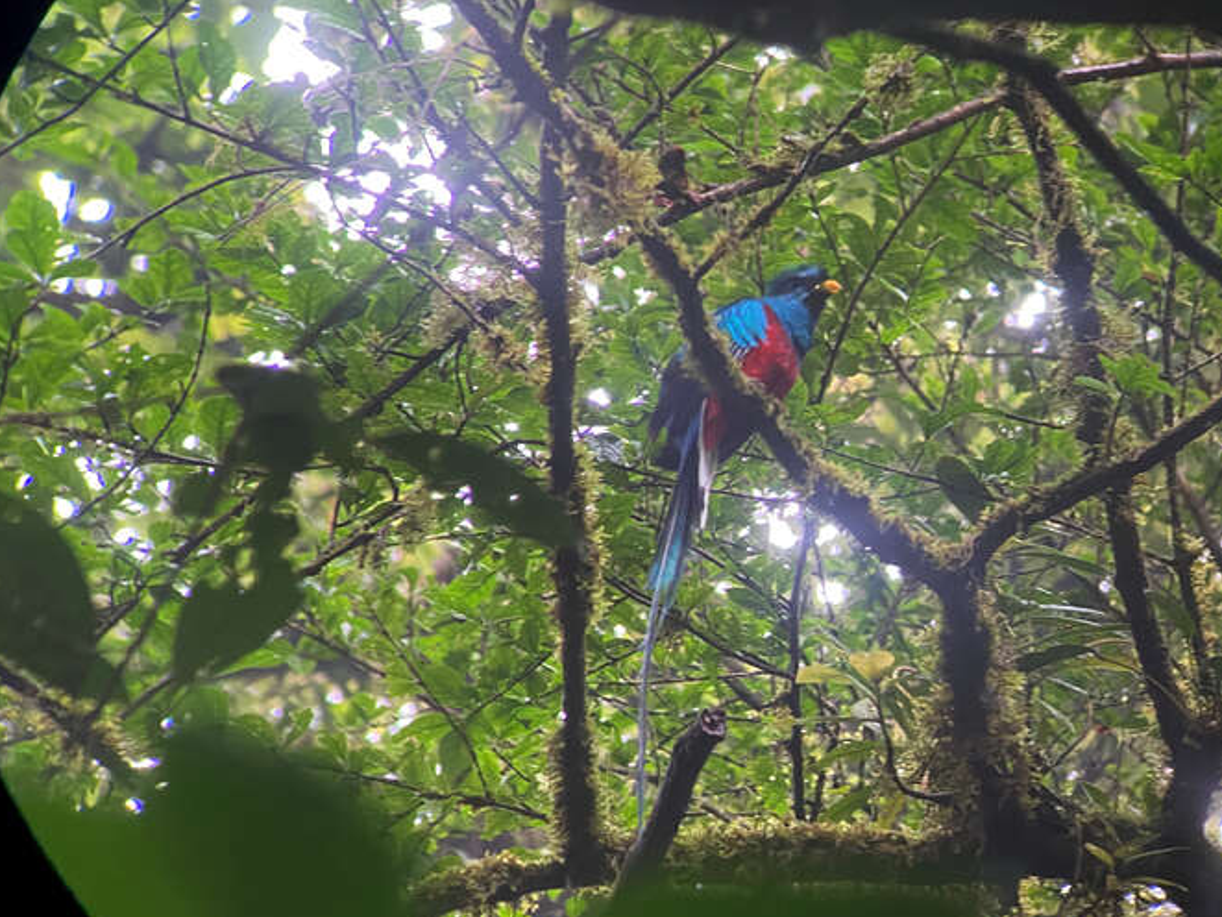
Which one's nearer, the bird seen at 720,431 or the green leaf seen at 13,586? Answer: the green leaf
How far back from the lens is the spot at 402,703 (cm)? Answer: 181.2 cm
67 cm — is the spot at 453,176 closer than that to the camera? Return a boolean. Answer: false
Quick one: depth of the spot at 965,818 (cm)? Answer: 167.2 cm
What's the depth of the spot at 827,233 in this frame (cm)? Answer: 209.8 cm
